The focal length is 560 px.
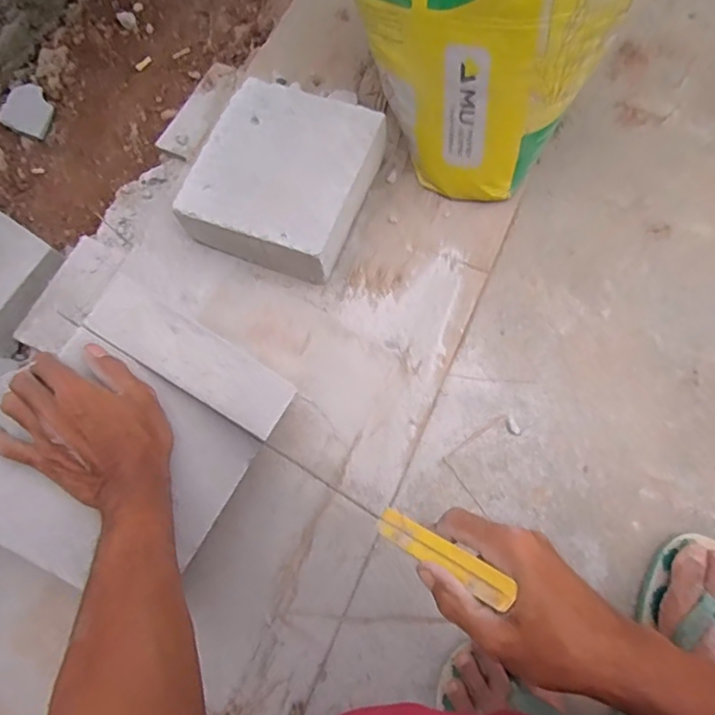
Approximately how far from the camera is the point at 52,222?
900mm

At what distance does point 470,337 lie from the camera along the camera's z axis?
0.610m

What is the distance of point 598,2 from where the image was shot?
1.570 feet

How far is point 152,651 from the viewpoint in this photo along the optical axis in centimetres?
30.7

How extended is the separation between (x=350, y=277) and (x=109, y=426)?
30.3cm

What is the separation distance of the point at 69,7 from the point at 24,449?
2.849ft

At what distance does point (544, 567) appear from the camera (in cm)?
34.6

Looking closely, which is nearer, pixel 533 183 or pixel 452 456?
pixel 452 456

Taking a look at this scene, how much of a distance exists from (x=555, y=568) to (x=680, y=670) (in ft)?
0.270

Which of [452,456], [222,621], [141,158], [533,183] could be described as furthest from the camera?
[141,158]

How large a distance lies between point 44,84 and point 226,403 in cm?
76.7

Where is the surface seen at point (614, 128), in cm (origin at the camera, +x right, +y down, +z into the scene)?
(31.4, -28.0, 68.0)

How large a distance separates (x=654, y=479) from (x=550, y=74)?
40.9 cm

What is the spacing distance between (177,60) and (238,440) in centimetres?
74.4

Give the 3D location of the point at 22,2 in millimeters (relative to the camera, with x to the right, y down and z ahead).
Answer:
(-543, -575, 901)

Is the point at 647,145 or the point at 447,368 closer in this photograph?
the point at 447,368

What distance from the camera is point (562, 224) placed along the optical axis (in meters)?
0.649

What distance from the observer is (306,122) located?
0.592m

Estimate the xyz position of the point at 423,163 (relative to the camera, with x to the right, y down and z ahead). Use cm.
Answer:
(7.6, -22.3, 64.0)

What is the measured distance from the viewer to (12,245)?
0.803m

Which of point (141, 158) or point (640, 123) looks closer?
point (640, 123)

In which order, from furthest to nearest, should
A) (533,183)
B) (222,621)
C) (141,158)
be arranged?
1. (141,158)
2. (533,183)
3. (222,621)

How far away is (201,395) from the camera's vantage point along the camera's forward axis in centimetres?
50.0
